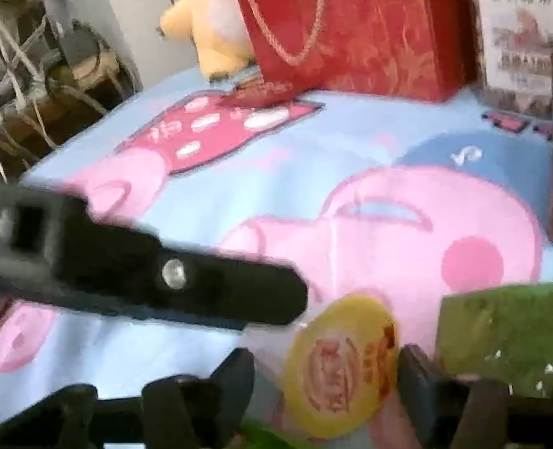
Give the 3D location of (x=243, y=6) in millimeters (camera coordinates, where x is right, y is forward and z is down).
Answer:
(-35, 412, -206)

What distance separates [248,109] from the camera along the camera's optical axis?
418mm

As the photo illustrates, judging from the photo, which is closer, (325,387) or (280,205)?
(325,387)

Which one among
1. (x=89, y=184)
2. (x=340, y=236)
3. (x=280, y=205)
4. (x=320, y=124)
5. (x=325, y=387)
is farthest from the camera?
(x=89, y=184)

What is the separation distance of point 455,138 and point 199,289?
220mm

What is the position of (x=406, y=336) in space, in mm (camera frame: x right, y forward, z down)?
(48, 166, 41)

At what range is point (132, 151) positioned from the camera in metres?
0.419

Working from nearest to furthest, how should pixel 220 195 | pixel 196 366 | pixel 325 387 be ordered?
pixel 325 387 < pixel 196 366 < pixel 220 195

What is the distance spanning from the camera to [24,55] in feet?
2.158

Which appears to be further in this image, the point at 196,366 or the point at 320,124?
the point at 320,124

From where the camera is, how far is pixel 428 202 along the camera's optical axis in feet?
0.747

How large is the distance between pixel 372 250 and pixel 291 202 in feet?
0.223

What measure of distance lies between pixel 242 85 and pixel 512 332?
0.400 metres

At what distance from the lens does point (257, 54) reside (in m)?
0.438

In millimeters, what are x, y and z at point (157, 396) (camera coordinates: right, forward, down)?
(-23, 83, 32)

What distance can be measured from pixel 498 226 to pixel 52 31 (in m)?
0.788

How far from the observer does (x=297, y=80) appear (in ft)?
1.372

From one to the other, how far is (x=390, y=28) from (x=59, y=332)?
29.7cm

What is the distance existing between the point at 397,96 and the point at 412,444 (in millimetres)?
287

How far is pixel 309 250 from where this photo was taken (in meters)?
0.224

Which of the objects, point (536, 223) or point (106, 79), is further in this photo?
point (106, 79)

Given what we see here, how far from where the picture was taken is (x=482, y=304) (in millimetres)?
157

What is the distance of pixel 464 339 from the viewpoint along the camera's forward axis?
0.148m
